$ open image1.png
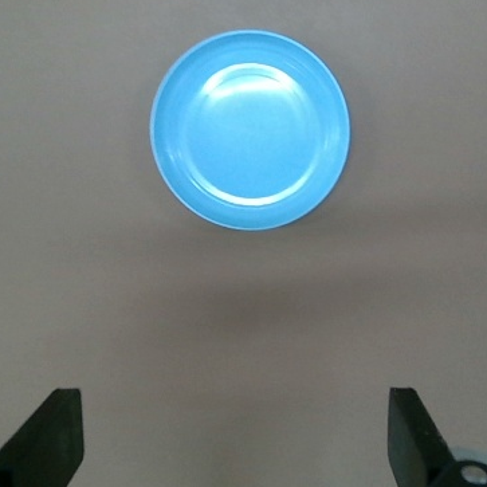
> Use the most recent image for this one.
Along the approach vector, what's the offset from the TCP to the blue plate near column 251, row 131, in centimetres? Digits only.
37.9
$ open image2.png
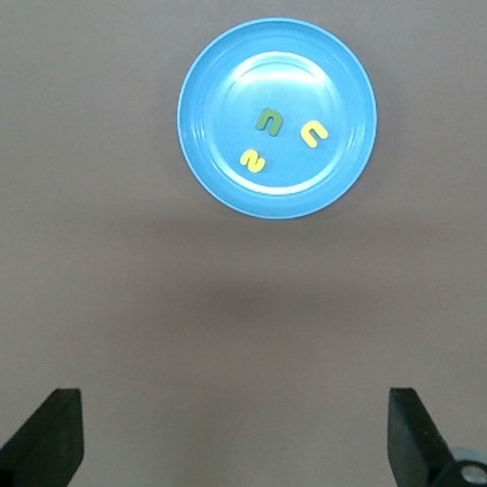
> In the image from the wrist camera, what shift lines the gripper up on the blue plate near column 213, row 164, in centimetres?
4.8 to the left / 6.9 up
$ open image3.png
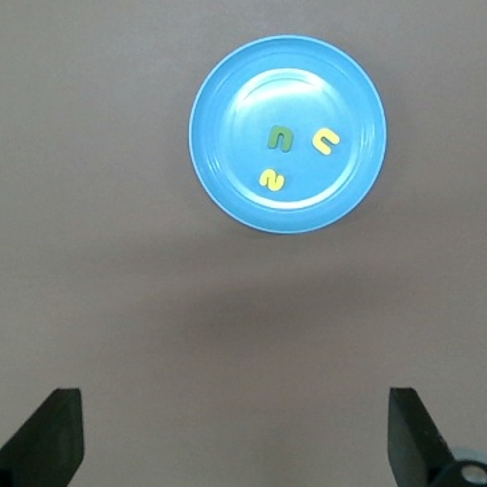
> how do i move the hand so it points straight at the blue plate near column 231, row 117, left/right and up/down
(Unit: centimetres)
3.0 to the left / 11.7 up
